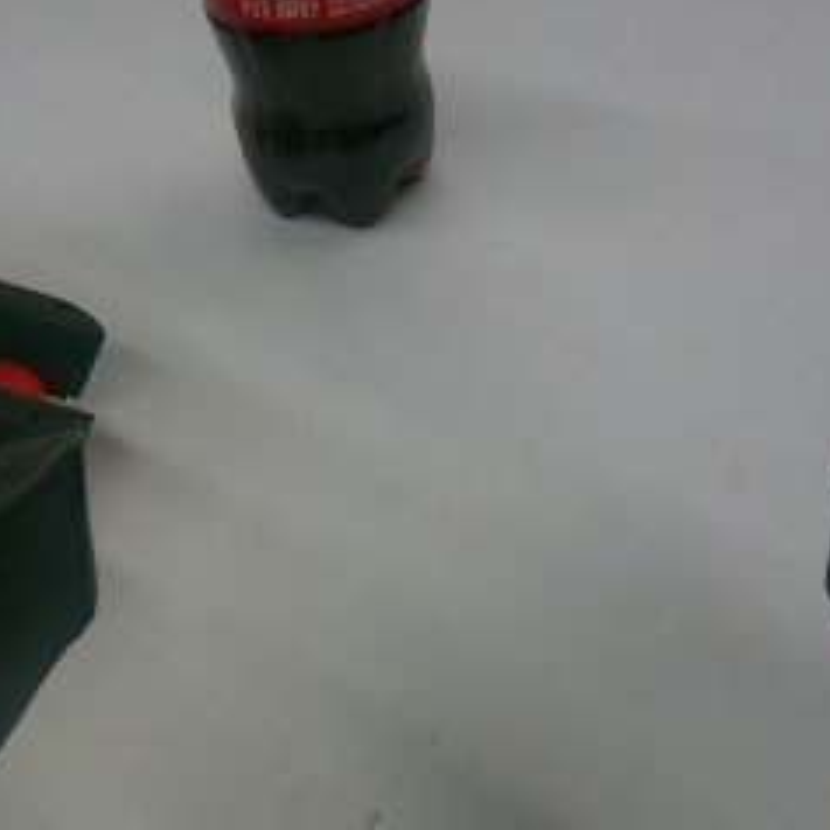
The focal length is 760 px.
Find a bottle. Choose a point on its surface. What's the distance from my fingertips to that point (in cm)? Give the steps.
Where the fingertips would meet: at (447, 453), depth ≈ 11.2 cm
Bottle: at (330, 103), depth ≈ 20.7 cm
Ahead = object depth - fingertip depth = 20.7 - 11.2 = 9.5 cm
Right of the fingertips ≈ -2.4 cm
Down from the fingertips ≈ -9.0 cm
Distance = √(ahead² + right² + down²) = √(9.5² + (-2.4)² + (-9.0)²) = 13.3 cm
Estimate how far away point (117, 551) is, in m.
0.18
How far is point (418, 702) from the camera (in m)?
0.15
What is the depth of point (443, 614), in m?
0.16
